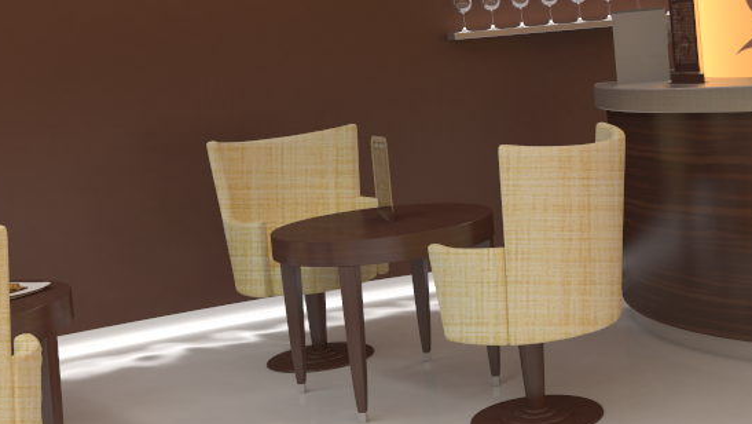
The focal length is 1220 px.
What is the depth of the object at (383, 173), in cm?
486.1
